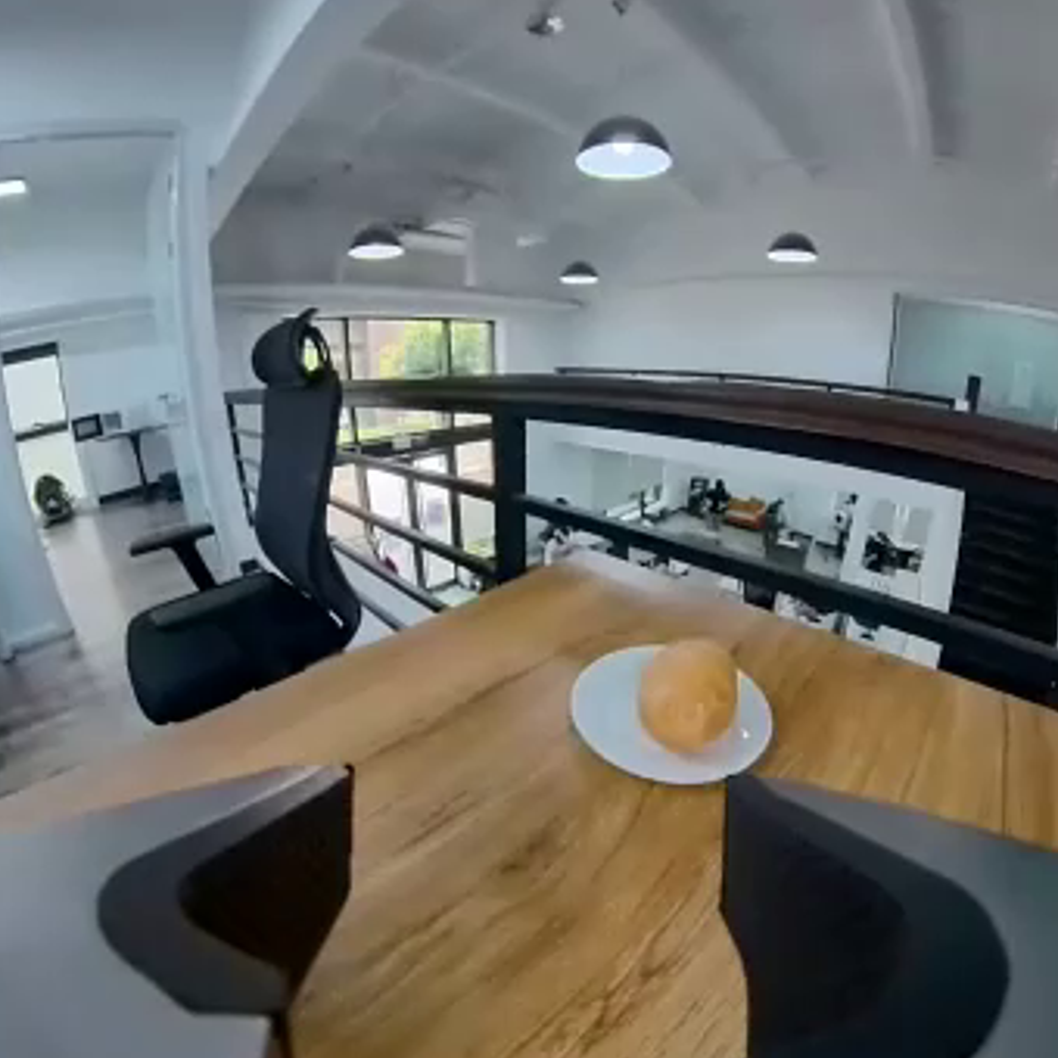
Prompt: how wide the food at pixel [692, 689] is, in centimetres?
Response: 6.7

